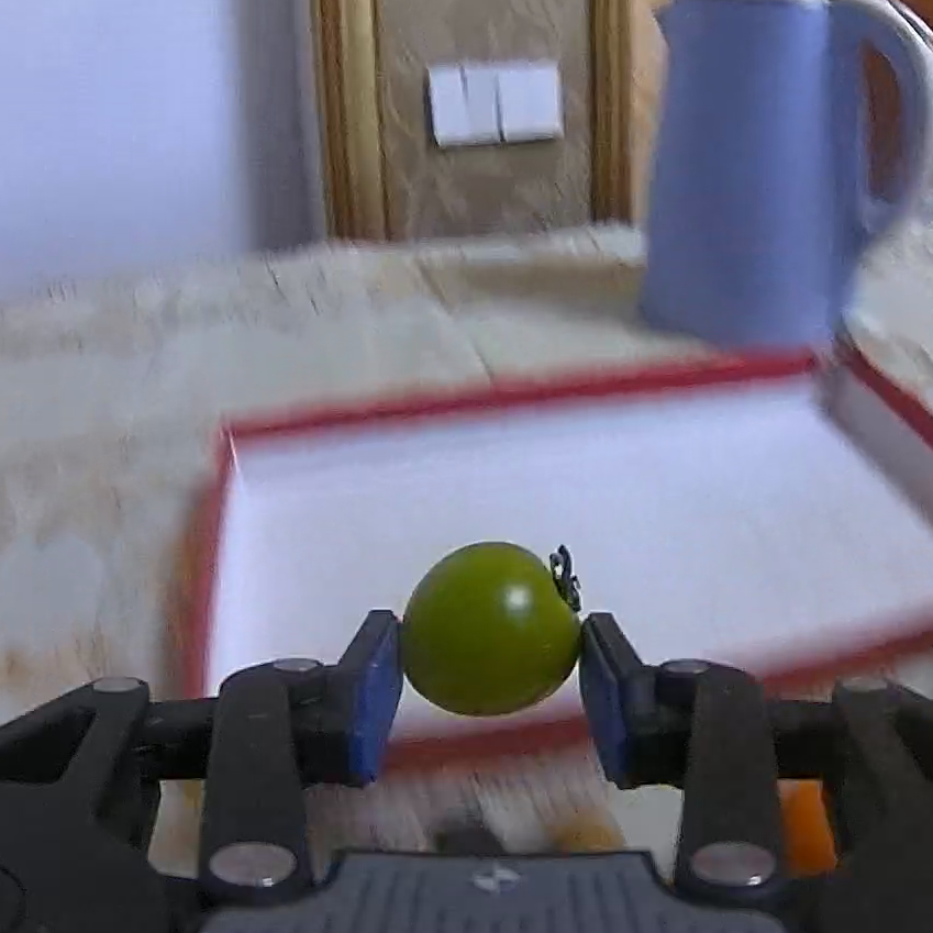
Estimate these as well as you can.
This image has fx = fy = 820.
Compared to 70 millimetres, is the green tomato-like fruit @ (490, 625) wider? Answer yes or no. no
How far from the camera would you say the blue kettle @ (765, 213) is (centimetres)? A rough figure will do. 46
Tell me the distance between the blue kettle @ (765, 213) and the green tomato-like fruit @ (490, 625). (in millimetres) 402
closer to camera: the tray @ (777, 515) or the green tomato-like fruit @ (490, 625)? green tomato-like fruit
